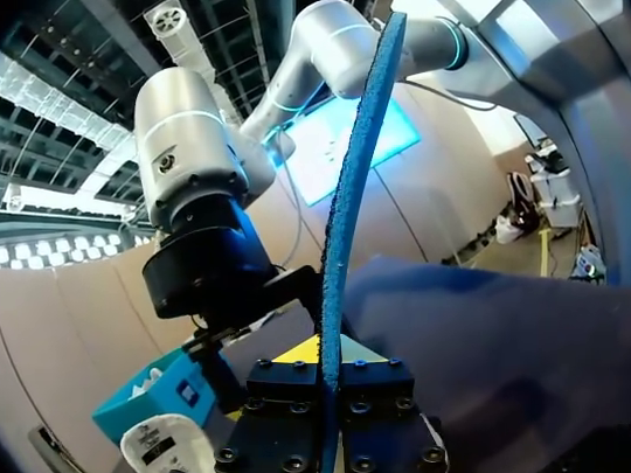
[request] Please tell me the depth of point (126, 242) as seen from the camera.
[reply] approx. 5.97 m
[request] Checking: how far is point (462, 160) from my camera right now?
[reply] approx. 2.14 m
[request] What is the depth value of point (163, 85)?
[reply] approx. 0.19 m
[request] In this picture, how far from the camera is point (429, 224)?
[reply] approx. 2.14 m
[request] Judging from the image, how far is point (429, 224) from point (476, 225)?
[reply] approx. 0.60 m
